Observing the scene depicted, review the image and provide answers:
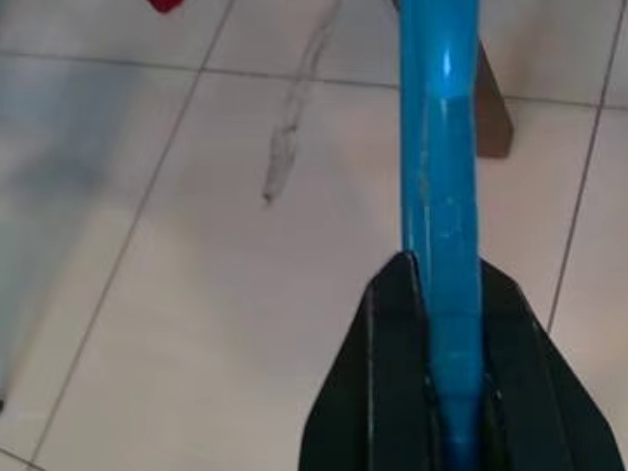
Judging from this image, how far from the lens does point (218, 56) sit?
1.076m

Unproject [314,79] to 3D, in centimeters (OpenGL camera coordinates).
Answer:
(0.1, 21.6, -95.9)

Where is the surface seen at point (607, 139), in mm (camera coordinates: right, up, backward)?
(324, 105, -742)

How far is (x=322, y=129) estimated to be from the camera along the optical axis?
92.4cm

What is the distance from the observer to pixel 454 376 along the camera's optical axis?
7.7 cm

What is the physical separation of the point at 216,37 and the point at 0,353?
0.576m

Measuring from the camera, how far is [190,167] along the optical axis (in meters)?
1.024

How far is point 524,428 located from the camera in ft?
0.228

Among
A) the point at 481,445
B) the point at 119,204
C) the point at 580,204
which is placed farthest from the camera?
the point at 119,204

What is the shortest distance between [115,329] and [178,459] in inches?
8.40

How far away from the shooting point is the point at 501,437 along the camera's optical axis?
70 millimetres

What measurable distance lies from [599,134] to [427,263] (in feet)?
2.437

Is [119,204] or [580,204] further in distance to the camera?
[119,204]

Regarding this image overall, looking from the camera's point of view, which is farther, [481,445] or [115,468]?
[115,468]

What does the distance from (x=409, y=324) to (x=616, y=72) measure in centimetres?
78.0

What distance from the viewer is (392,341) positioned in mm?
78

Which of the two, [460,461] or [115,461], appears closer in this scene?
[460,461]

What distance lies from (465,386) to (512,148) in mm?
763

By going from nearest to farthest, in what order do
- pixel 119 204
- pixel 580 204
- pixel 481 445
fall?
pixel 481 445 → pixel 580 204 → pixel 119 204

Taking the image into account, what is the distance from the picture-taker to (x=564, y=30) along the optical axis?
0.801m

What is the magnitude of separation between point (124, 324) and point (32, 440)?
0.669ft

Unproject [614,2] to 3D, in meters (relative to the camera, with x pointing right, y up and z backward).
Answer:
(0.354, 0.274, -0.778)

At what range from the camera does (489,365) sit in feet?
0.251
